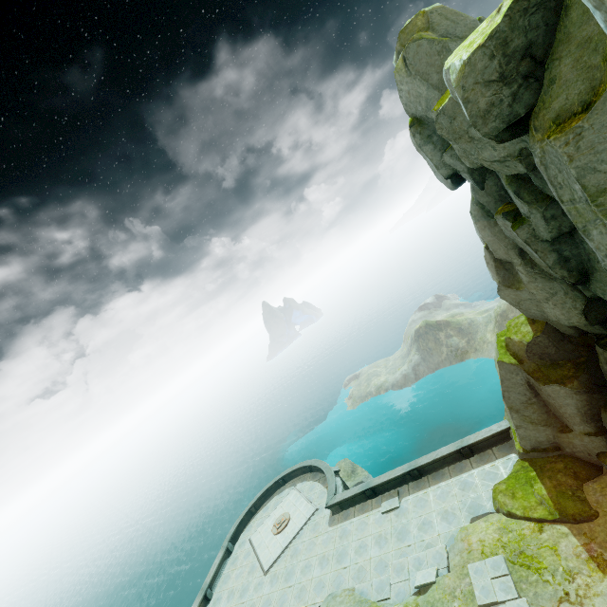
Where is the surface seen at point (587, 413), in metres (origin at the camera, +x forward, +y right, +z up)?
(13.59, 12.72, -4.95)

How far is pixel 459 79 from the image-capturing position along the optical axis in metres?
5.62

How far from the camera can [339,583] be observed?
17797 millimetres

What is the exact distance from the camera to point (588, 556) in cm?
1136

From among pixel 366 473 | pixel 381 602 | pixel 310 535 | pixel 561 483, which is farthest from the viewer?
pixel 366 473

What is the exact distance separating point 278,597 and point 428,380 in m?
41.0

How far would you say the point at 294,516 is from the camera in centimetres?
2577

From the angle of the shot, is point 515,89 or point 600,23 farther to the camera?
point 515,89

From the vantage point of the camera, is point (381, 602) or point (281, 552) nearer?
point (381, 602)

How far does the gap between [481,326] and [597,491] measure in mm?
40464

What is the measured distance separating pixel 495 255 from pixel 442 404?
4174 centimetres

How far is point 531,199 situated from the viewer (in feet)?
31.1

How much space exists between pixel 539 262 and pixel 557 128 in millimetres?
8372

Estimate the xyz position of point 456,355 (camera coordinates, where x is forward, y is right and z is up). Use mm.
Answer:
(50969, 25723, -8681)

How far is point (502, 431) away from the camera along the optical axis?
1845 cm

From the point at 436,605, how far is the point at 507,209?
16810 millimetres

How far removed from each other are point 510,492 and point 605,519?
11.7 ft

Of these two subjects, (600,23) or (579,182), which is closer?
(600,23)

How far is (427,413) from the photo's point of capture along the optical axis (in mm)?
49375

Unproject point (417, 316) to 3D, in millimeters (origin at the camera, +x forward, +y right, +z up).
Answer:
(70188, 26430, -2961)

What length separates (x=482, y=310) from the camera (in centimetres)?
5791

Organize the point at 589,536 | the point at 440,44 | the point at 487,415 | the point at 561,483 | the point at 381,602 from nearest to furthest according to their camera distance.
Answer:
the point at 440,44
the point at 589,536
the point at 561,483
the point at 381,602
the point at 487,415

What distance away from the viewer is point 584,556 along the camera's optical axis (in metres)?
11.4
